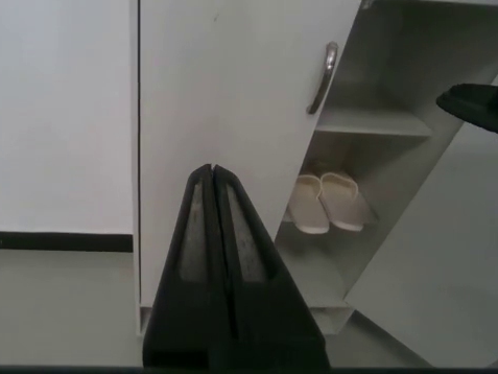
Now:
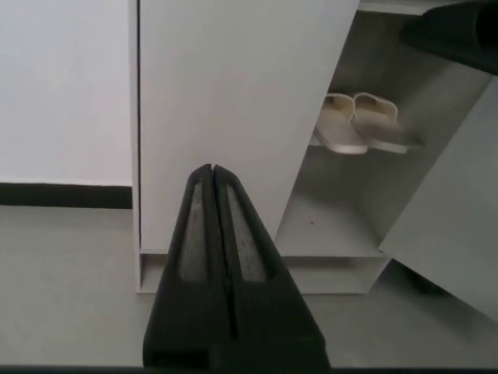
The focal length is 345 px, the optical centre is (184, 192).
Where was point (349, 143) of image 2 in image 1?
[313, 225]
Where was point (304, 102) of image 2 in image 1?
[272, 204]
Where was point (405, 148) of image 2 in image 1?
[361, 227]
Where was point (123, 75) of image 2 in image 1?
[125, 149]
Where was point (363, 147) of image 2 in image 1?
[325, 228]
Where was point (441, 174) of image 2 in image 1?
[389, 250]
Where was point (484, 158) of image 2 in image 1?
[421, 242]
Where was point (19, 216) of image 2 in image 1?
[32, 261]
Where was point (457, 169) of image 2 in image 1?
[401, 248]
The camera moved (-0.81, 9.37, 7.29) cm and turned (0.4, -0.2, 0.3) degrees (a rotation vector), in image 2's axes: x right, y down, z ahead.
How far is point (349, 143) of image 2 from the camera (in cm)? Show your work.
Match in image 1: (313, 225)
Lens distortion: small
With the camera's turn undone = (313, 225) rotated by (-0.4, 0.2, -0.3) degrees = (315, 227)
Parallax in y = 227 - 143 = 84 px
Pixels from centre = 227 - 192 = 35 px
Depth = (focal length × move down - pixels from centre × move ahead) / parallax = (345 × 9.37 - 35 × 7.29) / 84 = (3232.65 - 255.15) / 84 = 2977.5 / 84 = 35.4 cm
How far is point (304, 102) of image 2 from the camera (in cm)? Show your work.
Match in image 1: (272, 204)
Lens distortion: small
With the camera's turn undone = (272, 204) rotated by (-0.4, 0.2, -0.3) degrees = (273, 206)
Parallax in y = 206 - 102 = 104 px
Pixels from centre = 206 - 192 = 14 px
Depth = (focal length × move down - pixels from centre × move ahead) / parallax = (345 × 9.37 - 14 × 7.29) / 104 = (3232.65 - 102.06) / 104 = 3130.59 / 104 = 30.1 cm
